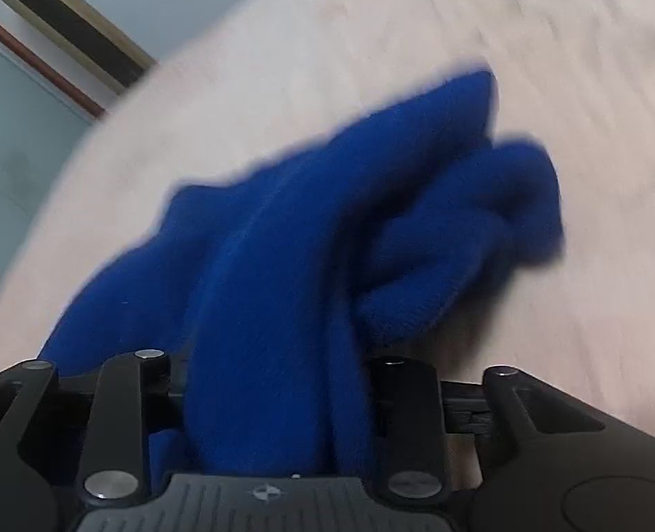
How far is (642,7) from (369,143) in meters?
0.155

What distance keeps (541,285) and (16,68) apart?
1.624m

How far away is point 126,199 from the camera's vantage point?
1.450 feet

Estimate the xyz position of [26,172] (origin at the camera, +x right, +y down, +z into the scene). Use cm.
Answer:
(-79.8, -23.7, 118.9)

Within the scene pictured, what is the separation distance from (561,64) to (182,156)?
0.308 m

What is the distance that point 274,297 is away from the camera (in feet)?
0.308

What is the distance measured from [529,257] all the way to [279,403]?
9.5 centimetres

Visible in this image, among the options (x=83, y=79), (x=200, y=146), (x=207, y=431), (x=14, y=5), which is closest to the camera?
(x=207, y=431)

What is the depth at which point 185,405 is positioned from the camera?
89 mm

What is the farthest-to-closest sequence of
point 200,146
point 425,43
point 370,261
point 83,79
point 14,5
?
point 83,79 → point 14,5 → point 200,146 → point 425,43 → point 370,261

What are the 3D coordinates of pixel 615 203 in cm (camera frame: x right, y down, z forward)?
(9.2, -1.7, 14.5)

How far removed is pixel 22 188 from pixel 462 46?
125.9 centimetres

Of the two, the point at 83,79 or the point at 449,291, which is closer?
the point at 449,291

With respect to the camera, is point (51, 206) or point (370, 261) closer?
point (370, 261)

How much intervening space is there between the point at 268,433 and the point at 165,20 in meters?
1.475

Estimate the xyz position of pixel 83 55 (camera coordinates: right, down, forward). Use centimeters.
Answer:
(-60.0, -51.7, 109.7)

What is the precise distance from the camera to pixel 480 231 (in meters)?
0.121

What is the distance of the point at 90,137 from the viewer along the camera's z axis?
0.731 meters

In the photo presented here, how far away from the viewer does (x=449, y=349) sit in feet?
0.500

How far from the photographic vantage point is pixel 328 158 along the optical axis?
10.6cm

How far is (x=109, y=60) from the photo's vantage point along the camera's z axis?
1.122 metres

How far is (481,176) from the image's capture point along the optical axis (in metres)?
0.124
